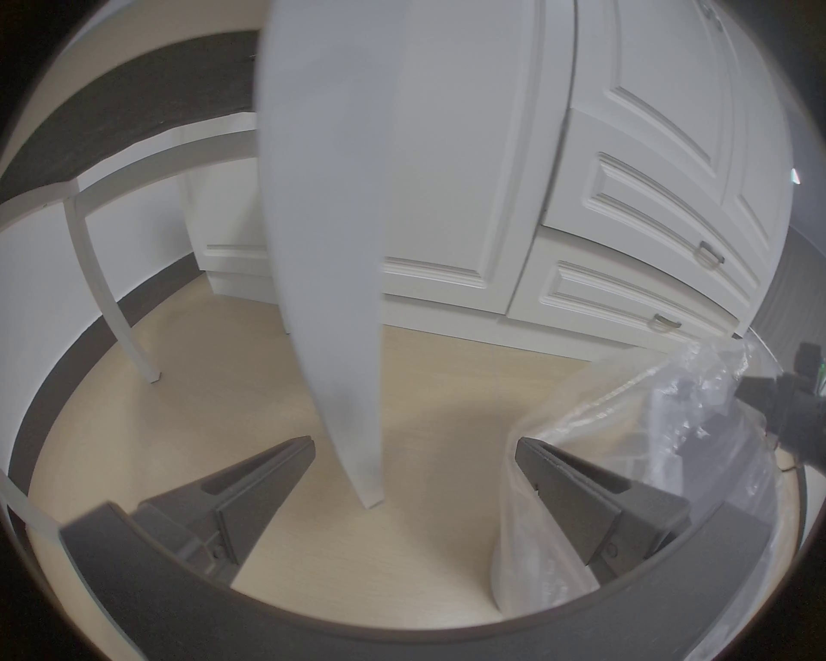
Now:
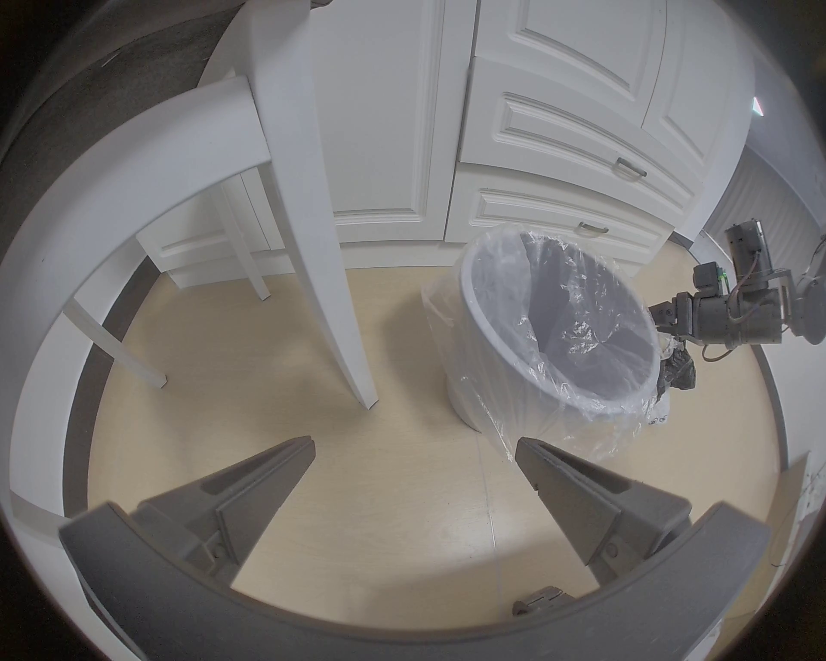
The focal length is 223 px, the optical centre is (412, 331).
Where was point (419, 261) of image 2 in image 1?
[472, 334]
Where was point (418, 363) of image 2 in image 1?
[449, 463]
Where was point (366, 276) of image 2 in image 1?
[408, 338]
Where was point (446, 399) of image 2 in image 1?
[475, 520]
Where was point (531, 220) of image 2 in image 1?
[605, 305]
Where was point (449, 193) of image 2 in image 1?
[523, 260]
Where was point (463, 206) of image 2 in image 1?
[535, 278]
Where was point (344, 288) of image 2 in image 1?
[371, 354]
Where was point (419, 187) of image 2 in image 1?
[490, 248]
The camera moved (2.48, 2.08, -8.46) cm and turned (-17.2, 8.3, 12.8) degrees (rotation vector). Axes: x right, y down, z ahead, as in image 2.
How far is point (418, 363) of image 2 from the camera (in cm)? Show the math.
Match in image 1: (449, 463)
Lens distortion: too large to triangulate
Depth ≈ 40.7 cm
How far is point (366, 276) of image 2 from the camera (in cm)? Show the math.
Match in image 1: (408, 338)
Lens distortion: small
Without the rotation = (408, 338) rotated by (17.2, -8.3, -12.8) degrees = (369, 274)
Parallax in x = 369 - 366 = 3 px, too small to triangulate
Depth ≈ 52.8 cm
